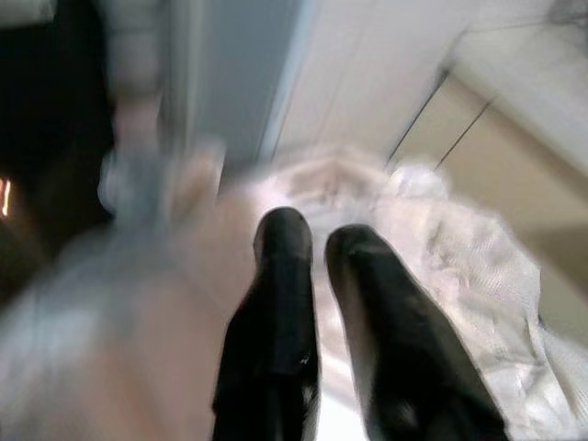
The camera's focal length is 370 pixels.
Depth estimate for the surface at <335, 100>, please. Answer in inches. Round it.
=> Somewhere near 13 inches.
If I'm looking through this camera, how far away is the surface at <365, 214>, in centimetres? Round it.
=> Depth: 27 centimetres.
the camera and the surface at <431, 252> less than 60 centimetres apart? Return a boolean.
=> true
